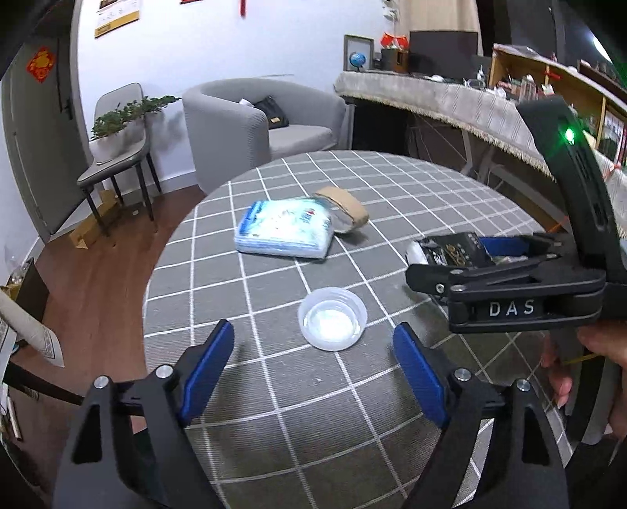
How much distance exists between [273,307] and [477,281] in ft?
0.392

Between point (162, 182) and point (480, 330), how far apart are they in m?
1.735

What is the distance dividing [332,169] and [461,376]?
0.299 m

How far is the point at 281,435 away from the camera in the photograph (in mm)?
94

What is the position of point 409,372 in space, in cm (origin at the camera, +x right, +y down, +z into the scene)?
(4.3, 5.0, 9.3)

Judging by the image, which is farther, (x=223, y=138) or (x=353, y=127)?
(x=353, y=127)

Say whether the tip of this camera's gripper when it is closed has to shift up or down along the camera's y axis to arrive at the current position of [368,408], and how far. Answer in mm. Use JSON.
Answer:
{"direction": "down", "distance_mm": 42}

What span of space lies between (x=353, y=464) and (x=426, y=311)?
109 mm

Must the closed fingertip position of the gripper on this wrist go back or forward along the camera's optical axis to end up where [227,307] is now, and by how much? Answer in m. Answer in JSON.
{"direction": "forward", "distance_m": 0.020}

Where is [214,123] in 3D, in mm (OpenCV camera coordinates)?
(-369, -514, 755)

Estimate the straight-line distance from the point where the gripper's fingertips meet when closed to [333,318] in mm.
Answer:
16

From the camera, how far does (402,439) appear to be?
0.090 metres

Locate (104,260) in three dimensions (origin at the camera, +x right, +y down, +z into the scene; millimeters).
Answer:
(-1079, 8, 912)

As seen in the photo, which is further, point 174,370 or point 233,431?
point 233,431

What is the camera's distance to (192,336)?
5.23 inches

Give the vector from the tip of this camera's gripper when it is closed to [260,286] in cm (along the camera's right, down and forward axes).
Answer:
(-3.5, -1.6, 3.4)

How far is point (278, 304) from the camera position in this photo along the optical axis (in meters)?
0.154

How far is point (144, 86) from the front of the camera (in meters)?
0.877

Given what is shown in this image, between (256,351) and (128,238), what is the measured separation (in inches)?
53.09

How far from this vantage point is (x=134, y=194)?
1.275 m

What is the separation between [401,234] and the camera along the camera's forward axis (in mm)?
211

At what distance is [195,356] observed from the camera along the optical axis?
0.084 m

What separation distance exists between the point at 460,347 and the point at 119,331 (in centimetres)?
98.6

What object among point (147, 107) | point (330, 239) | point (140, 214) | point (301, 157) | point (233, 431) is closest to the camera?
point (233, 431)

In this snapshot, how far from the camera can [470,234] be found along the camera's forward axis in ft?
0.586

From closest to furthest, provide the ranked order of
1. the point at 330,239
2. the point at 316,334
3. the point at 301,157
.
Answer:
the point at 316,334 → the point at 330,239 → the point at 301,157

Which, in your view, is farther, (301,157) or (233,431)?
(301,157)
